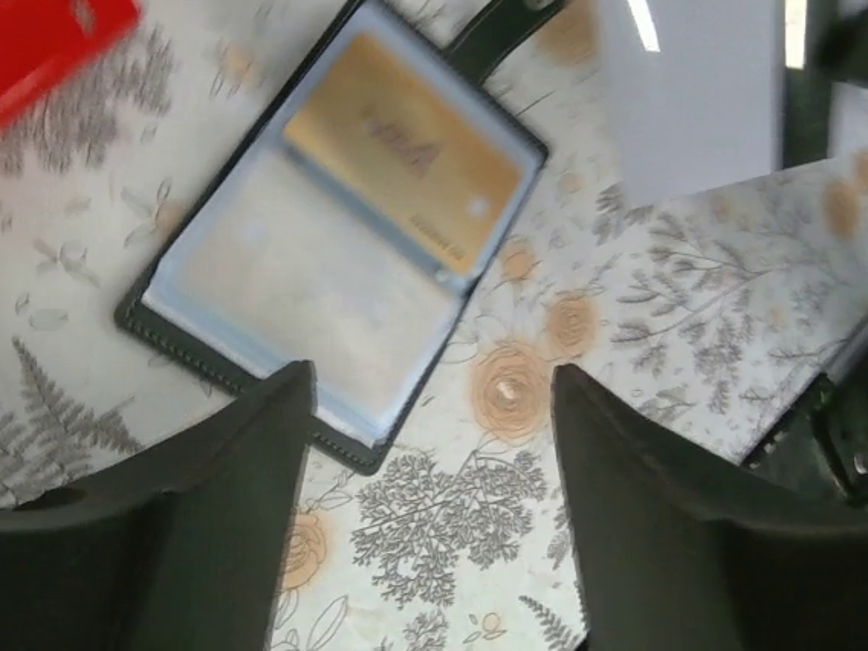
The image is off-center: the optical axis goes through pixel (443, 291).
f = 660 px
Tell me the coordinates of the gold card in the camera's frame of reference, where the axes are x forward, y left, z up, in inches.
Answer: 9.5, 0.9, 2.3
